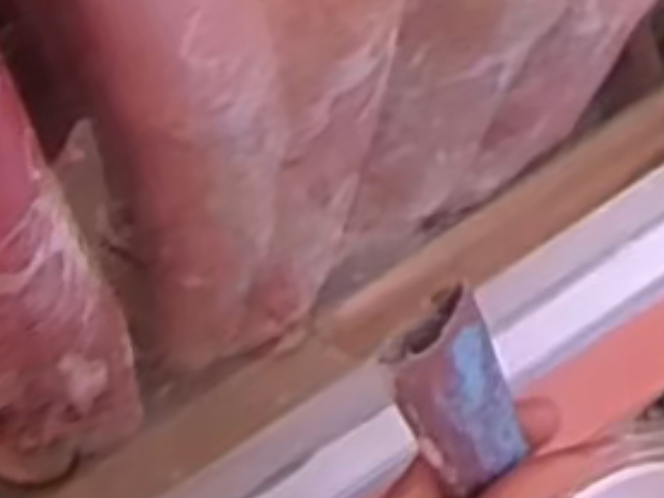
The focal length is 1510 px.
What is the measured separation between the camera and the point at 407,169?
0.727 m

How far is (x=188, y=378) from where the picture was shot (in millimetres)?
839

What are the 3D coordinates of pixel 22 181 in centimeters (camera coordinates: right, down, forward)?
(-7.9, -1.7, 38.6)

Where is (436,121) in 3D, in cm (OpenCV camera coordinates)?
(4.8, -5.9, 70.1)

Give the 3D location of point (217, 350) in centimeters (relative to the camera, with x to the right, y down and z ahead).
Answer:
(-6.4, 5.7, 84.5)

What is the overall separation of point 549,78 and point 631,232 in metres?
0.198

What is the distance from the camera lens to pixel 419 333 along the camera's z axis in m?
0.361

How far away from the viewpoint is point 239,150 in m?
0.439

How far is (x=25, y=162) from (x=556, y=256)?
0.518m

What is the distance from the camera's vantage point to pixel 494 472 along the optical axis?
1.238 feet

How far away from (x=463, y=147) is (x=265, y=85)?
0.345 metres

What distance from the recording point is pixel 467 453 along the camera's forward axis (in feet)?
1.216

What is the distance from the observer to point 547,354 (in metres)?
0.860

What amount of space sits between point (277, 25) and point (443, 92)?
0.260 metres

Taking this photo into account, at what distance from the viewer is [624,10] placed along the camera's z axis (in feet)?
2.238

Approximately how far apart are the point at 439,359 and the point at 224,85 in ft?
0.334

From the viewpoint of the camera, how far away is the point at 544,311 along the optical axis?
2.824 feet
